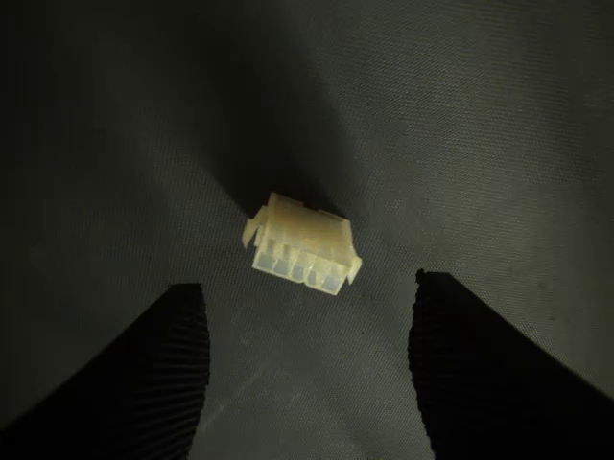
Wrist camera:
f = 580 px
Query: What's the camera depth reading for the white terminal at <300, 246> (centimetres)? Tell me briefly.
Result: About 14.8cm from the camera.
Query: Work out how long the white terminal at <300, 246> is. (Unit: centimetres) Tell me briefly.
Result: My estimate is 3.5cm.
